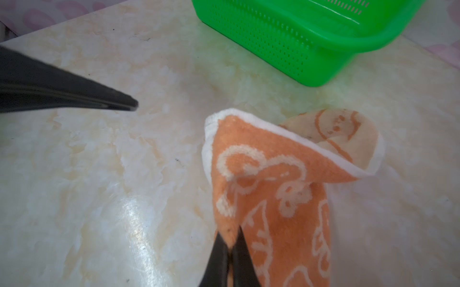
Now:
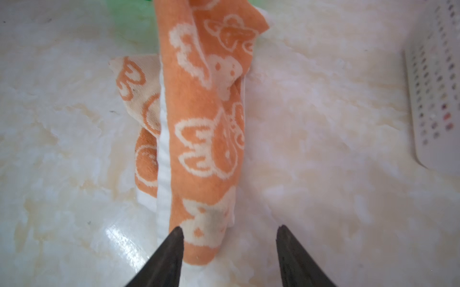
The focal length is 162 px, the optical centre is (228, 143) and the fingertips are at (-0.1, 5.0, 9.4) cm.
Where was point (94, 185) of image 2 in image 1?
[142, 239]
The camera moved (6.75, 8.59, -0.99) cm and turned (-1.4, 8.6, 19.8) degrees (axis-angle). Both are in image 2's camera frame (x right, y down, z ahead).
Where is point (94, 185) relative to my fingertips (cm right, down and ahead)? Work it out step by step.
In image 1: (142, 239)
Lens distortion: small
Without the rotation = (142, 239) rotated by (1.4, -8.6, -19.8) degrees = (151, 270)
Disparity in y = 270 - 185 = 85 px
Pixels from centre = 270 - 143 = 127 px
Depth = (focal length * move down - pixels from centre * move ahead) / disparity = (162 * 8.59 - 127 * (-0.99)) / 85 = (1391.58 - (-125.73)) / 85 = 1517.31 / 85 = 17.9 cm
Right of the camera ~ -14.9 cm
Down from the camera ~ 4.5 cm
Offset = (right, down, depth) - fingertips = (-14.9, 4.5, 17.9) - (-0.1, 5.0, 9.4) = (-14.8, -0.5, 8.5) cm
Between the fingers? no
